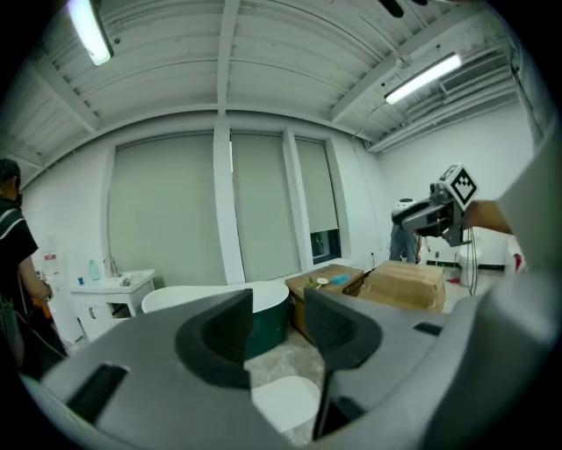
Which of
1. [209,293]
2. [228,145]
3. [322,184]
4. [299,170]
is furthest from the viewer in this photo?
[322,184]

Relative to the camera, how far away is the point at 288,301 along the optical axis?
3.568 feet

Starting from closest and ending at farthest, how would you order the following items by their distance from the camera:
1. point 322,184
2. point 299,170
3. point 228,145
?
point 228,145
point 299,170
point 322,184

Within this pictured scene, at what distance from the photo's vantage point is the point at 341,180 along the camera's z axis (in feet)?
6.564

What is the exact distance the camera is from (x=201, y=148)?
1421 millimetres

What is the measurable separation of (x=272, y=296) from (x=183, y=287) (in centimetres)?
92.7

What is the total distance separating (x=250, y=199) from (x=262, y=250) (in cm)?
66.0

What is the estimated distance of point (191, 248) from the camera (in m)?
1.341

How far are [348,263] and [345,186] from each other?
4.118ft

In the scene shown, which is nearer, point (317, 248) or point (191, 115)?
point (191, 115)

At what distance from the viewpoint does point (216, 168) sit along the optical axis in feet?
4.532

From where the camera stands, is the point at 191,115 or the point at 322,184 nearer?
the point at 191,115

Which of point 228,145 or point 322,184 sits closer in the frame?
point 228,145

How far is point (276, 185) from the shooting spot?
1.766 metres

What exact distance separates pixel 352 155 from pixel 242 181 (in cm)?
208.6

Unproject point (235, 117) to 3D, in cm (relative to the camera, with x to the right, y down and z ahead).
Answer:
(-59.0, -142.9, 142.6)

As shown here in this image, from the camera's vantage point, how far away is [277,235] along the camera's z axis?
5.687 ft

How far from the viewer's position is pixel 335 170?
6.722 feet

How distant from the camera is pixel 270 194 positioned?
1727mm

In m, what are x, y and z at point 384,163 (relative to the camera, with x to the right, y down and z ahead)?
(2.411, -1.440, 2.454)

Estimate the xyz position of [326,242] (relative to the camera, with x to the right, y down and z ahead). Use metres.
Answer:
(0.837, 0.315, 2.336)

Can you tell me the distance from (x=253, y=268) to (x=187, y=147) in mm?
1777

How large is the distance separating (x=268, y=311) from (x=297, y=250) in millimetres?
1024
